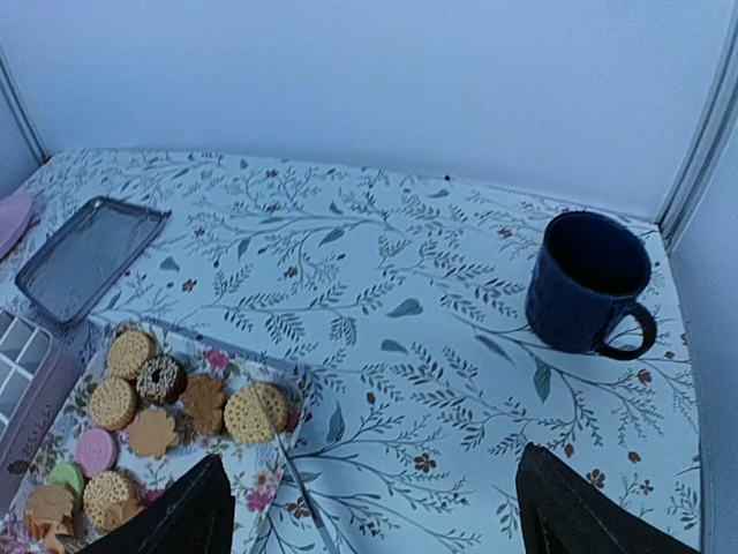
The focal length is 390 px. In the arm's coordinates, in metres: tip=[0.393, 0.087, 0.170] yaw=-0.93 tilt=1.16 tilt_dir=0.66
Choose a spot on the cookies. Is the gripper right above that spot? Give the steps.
Cookies: at (256, 412)
Where the gripper would land: (387, 526)
Offset right in the image ≈ -0.091 m
Offset up in the image ≈ 0.078 m
Image right, in the arm's axes = (cos(yaw), sin(yaw)) = (cos(-0.93), sin(-0.93)) = (0.598, -0.802)
Image up, in the arm's axes = (-sin(yaw), cos(yaw)) = (0.802, 0.598)
Move = offset right · image right + offset up · image up = -0.091 · (0.598, -0.802) + 0.078 · (0.802, 0.598) = (0.008, 0.120) m
Target = tip + move = (0.393, 0.087) + (0.008, 0.120) = (0.401, 0.207) m
Distance to move = √(0.008² + 0.120²) = 0.120 m
Lined up (within 0.02 m)? 0.120 ≥ 0.02, so no
